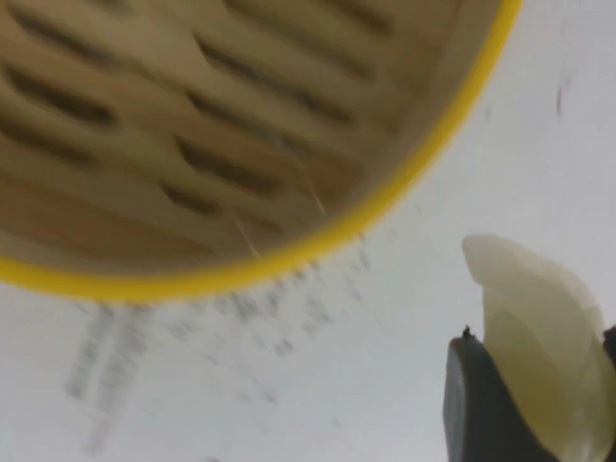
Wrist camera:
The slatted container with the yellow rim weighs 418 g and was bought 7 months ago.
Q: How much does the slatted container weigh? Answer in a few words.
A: 418 g
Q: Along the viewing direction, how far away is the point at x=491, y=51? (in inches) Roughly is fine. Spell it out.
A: Six inches.
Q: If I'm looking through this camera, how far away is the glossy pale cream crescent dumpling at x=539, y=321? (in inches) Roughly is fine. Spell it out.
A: Five inches.
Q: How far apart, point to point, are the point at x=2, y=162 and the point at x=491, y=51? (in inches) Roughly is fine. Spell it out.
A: Six inches.
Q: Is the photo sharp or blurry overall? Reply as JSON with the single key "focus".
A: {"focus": "blurry"}
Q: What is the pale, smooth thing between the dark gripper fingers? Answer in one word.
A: Dumpling
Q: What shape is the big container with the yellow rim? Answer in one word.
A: Round
